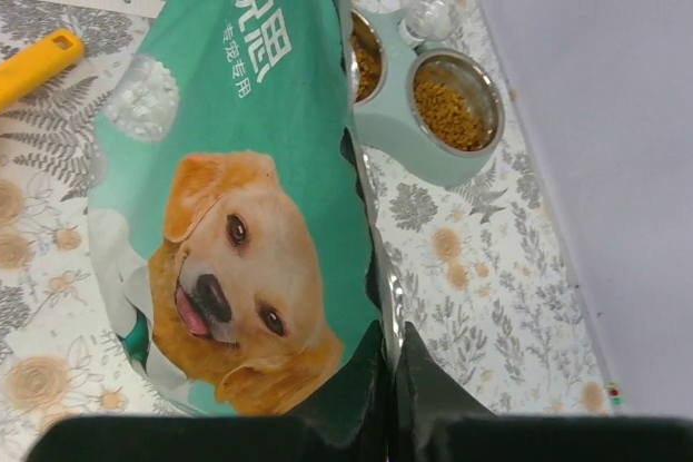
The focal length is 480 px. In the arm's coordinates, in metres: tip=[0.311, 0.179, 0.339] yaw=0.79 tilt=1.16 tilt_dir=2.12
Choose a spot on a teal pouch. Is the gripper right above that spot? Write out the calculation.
Teal pouch: pixel (233, 239)
Going straight down, the gripper lands at: (223, 365)
Offset right in the picture ~ -0.041 m, after correcting for the viewing angle (in raw pixels, the point is right of the landing spot)
Offset up in the picture ~ 0.038 m
Picture right, in the arm's axes = (cos(yaw), sin(yaw)) = (cos(0.79), sin(0.79)) = (0.704, 0.710)
Picture up, in the arm's axes = (-sin(yaw), cos(yaw)) = (-0.710, 0.704)
Move = offset right * picture right + offset up * picture up = -0.041 * (0.704, 0.710) + 0.038 * (-0.710, 0.704) = (-0.056, -0.002) m
New position = tip + move = (0.311, 0.179) + (-0.056, -0.002) = (0.255, 0.177) m
Length of the move = sqrt((-0.056)**2 + (-0.002)**2) = 0.056 m
Lined up (within 0.02 m)? 0.056 >= 0.02, so no
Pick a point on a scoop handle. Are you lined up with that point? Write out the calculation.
Scoop handle: pixel (56, 52)
Going straight down, the gripper lands at: (223, 365)
Offset right in the picture ~ -0.156 m
Offset up in the picture ~ 0.251 m
Picture right, in the arm's axes = (cos(yaw), sin(yaw)) = (cos(0.79), sin(0.79)) = (0.704, 0.710)
Picture up, in the arm's axes = (-sin(yaw), cos(yaw)) = (-0.710, 0.704)
Move = offset right * picture right + offset up * picture up = -0.156 * (0.704, 0.710) + 0.251 * (-0.710, 0.704) = (-0.288, 0.066) m
New position = tip + move = (0.311, 0.179) + (-0.288, 0.066) = (0.023, 0.245) m
Length of the move = sqrt((-0.288)**2 + 0.066**2) = 0.295 m
Lined up (within 0.02 m)? 0.295 >= 0.02, so no
